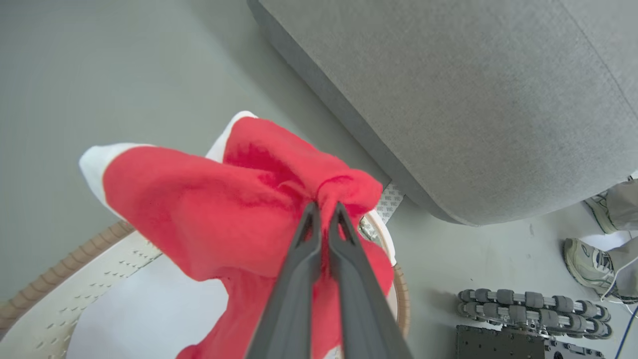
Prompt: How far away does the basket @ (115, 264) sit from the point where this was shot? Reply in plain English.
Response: The range from the camera to the basket @ (115, 264) is 205 mm.

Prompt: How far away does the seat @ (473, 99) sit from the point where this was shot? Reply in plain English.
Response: The range from the camera to the seat @ (473, 99) is 244 mm.

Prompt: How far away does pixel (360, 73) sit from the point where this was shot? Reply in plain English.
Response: The range from the camera to pixel (360, 73) is 297 mm.

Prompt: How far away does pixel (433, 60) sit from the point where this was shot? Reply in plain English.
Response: The range from the camera to pixel (433, 60) is 244 mm.

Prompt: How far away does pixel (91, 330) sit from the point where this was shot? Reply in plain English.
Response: The range from the camera to pixel (91, 330) is 224 mm.

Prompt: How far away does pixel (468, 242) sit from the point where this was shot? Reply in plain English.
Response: The range from the camera to pixel (468, 242) is 489 mm.

